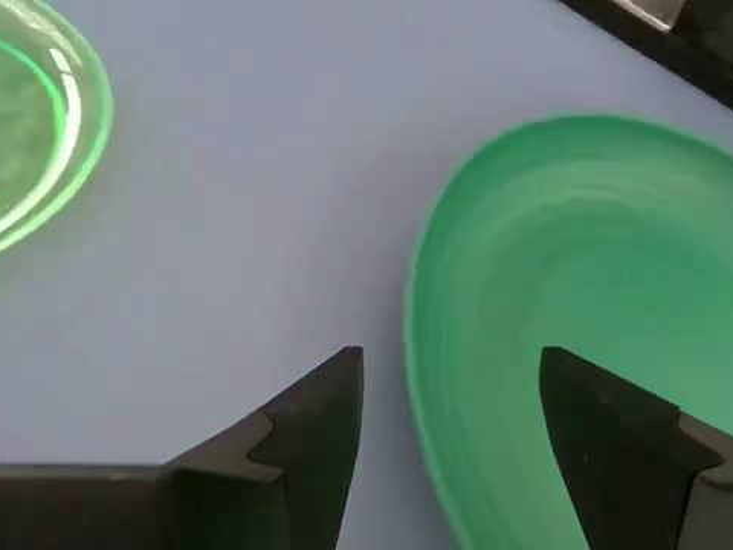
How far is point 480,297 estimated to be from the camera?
7.34 inches

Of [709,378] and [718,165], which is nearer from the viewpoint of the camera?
[709,378]

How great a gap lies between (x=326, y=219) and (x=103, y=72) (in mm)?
112

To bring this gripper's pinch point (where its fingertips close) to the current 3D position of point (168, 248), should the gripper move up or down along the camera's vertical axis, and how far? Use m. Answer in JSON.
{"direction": "up", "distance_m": 0.030}

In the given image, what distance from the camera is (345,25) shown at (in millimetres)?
266

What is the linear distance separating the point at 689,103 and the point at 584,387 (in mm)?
318

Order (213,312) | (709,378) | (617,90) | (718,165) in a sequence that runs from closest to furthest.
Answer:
(213,312), (709,378), (718,165), (617,90)

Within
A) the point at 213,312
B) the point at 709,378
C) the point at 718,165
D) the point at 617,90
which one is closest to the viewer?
the point at 213,312

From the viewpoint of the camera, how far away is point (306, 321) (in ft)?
0.586

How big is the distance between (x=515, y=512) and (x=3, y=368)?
161 millimetres

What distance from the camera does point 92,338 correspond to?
16.1 cm

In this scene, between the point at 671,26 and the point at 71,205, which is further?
the point at 671,26

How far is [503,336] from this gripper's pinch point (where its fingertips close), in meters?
0.083

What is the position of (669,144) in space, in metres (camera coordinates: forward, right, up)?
(0.228, 0.147, 0.063)

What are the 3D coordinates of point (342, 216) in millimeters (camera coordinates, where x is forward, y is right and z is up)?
(205, -9, 24)

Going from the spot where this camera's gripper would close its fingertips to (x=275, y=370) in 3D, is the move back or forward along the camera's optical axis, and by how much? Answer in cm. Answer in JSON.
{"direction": "forward", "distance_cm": 6.0}

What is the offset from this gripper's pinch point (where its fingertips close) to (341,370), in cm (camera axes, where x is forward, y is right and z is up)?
(-1.9, -2.3, 0.3)

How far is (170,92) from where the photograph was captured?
0.710 ft

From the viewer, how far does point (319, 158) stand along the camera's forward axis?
218 mm

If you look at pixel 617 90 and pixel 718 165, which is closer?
pixel 718 165

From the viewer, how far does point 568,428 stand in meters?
0.087

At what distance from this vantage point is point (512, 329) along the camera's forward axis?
18.7 cm

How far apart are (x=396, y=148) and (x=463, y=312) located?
0.297ft

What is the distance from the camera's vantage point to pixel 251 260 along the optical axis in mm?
186

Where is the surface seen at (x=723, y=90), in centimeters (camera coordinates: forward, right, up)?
(31.5, 24.1, 12.5)

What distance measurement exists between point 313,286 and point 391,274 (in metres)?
0.032

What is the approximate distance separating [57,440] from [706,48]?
41.3 centimetres
